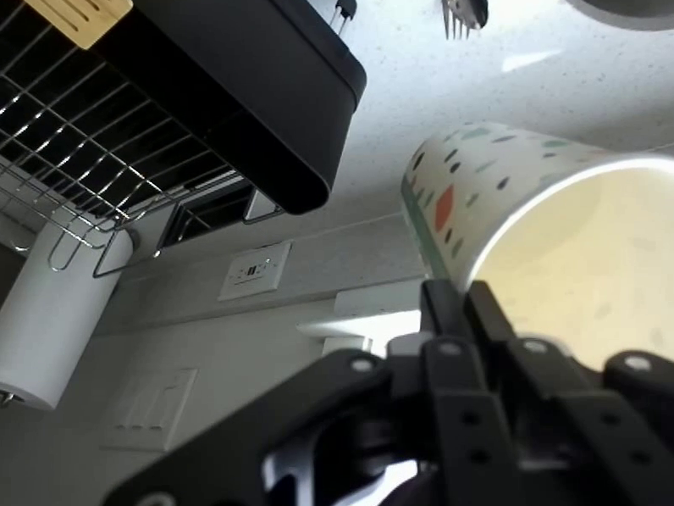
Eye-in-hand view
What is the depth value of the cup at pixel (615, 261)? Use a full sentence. In this image, the depth of the cup at pixel (615, 261) is roughly 21.1 cm.
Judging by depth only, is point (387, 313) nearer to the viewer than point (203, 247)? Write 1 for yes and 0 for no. 1
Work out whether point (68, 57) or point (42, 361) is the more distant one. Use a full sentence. Between point (68, 57) and point (42, 361), the more distant from the lens is point (42, 361).
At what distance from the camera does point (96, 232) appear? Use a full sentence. Point (96, 232) appears at a camera distance of 86.7 cm.
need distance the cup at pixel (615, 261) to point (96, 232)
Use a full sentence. In the real scene, the cup at pixel (615, 261) and point (96, 232) are separated by 78.4 cm, point to point.
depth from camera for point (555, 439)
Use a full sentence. The camera's distance to point (555, 439) comes out to 10.1 cm.
